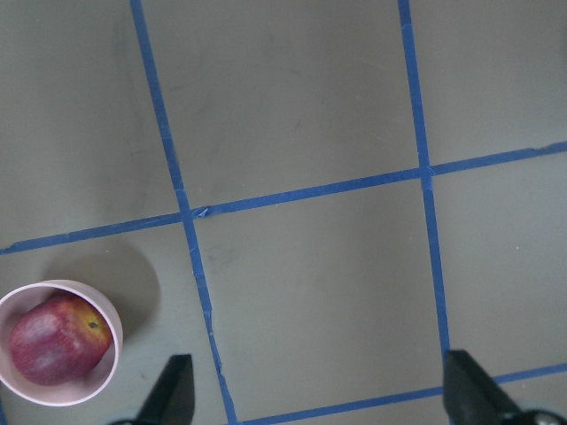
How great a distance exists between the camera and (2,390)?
0.43 metres

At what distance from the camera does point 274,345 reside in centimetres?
42.0

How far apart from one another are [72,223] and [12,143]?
3.53 inches

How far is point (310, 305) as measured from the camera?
41.2cm

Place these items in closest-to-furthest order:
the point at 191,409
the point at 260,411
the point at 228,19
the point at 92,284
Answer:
1. the point at 191,409
2. the point at 228,19
3. the point at 92,284
4. the point at 260,411

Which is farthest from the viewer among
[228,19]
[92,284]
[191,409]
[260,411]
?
[260,411]

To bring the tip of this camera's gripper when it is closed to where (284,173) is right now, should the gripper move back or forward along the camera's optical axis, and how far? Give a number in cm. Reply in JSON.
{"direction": "forward", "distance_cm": 22.9}

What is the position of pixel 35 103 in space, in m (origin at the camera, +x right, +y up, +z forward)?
(-0.227, 0.101, 0.373)

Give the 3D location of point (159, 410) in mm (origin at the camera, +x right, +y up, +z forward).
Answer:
(-33, -53, 110)

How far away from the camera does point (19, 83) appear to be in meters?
0.37

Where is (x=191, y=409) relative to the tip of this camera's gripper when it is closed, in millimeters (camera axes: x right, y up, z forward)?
(-44, -10, -18)

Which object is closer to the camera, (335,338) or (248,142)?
(248,142)

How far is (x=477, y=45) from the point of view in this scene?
14.62 inches

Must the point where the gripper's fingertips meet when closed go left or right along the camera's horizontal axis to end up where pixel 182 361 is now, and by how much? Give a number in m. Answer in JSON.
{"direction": "left", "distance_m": 0.046}

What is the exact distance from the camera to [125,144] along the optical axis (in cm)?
38.2

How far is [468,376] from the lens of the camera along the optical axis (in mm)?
126

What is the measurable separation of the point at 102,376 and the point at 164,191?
0.591ft

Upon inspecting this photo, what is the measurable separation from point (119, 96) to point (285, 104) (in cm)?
15.2

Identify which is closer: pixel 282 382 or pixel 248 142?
pixel 248 142

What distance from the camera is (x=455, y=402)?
0.14 meters

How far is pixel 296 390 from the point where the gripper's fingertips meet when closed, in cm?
29.8

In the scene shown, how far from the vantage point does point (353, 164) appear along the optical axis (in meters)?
0.39

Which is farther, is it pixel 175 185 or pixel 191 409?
pixel 175 185

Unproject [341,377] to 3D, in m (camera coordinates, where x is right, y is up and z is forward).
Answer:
(0.059, -0.170, 0.428)

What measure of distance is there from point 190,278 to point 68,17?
26.1cm

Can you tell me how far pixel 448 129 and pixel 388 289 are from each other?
0.17 metres

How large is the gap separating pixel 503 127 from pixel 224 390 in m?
0.38
